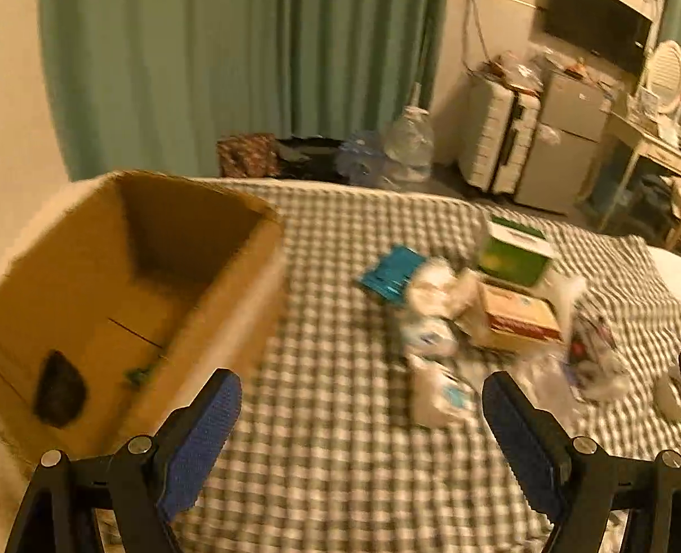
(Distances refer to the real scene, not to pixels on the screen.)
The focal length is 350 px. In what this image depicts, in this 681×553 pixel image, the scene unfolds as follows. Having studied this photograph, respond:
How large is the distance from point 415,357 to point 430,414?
62 mm

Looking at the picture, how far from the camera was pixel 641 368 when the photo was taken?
329mm

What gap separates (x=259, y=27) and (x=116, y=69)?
3.574 feet

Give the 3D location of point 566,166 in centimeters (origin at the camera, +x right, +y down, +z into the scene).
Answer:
(117.5, -58.7, 147.3)

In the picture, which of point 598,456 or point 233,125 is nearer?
point 598,456

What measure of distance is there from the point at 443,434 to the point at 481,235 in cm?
23.2

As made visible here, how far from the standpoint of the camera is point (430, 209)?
1.669 ft

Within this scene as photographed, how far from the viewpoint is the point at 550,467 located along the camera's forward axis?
60 mm

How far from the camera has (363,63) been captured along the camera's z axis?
1.716 meters

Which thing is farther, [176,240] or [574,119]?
[574,119]

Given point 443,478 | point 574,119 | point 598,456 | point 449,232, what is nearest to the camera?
point 598,456

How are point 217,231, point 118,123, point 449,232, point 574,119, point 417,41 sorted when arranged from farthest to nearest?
1. point 417,41
2. point 574,119
3. point 118,123
4. point 449,232
5. point 217,231

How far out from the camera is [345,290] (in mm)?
409

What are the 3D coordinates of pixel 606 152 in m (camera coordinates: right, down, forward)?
(1.617, -0.773, 1.560)

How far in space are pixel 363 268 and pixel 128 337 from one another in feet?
0.980

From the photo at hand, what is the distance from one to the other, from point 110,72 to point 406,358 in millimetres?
914

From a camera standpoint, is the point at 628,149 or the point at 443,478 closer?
the point at 443,478

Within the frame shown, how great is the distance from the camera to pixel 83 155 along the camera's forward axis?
0.659 m

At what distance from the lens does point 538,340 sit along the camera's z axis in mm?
315

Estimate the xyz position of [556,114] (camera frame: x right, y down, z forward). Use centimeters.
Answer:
(103.7, -80.0, 130.9)

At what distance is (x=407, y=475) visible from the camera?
263 mm

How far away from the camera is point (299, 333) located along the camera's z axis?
14.43 inches

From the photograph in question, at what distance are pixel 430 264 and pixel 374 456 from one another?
199 millimetres
